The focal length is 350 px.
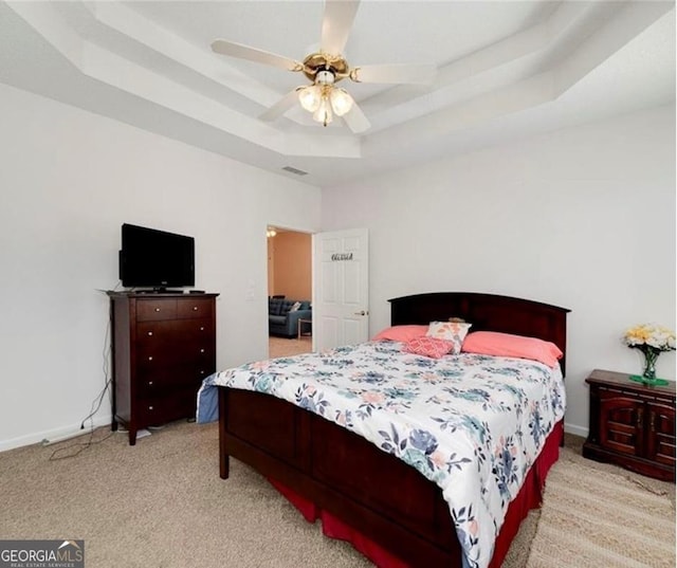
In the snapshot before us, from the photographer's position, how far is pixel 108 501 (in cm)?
207

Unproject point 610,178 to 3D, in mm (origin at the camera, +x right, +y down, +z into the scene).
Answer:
(2319, -901, 2971)

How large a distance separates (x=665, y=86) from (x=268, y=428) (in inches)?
142

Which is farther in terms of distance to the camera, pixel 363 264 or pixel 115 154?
pixel 363 264

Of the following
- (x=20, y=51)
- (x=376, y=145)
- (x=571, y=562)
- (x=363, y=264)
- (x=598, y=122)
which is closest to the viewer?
(x=571, y=562)

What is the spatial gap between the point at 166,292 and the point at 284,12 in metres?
2.40

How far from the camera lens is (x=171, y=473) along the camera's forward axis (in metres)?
2.39

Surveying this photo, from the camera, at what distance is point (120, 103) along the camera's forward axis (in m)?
2.90

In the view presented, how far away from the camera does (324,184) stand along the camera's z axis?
5098mm

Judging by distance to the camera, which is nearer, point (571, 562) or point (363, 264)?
point (571, 562)

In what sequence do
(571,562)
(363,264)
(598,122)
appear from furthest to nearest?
(363,264) → (598,122) → (571,562)

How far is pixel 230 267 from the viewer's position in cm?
420

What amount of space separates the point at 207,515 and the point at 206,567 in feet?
1.24

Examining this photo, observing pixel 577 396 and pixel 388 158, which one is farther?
pixel 388 158

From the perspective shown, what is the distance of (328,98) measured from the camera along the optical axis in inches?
90.8

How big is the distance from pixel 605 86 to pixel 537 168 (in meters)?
0.90

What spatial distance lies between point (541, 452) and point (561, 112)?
266cm

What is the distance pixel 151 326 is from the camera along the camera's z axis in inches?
115

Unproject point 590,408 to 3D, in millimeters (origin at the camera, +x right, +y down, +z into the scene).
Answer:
(1937, 959, 2680)

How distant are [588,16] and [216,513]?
3.75 meters

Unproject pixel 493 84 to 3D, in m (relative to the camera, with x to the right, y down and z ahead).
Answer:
(1.29, -1.67, 2.91)

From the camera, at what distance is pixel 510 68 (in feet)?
8.89

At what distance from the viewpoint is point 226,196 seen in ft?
13.6
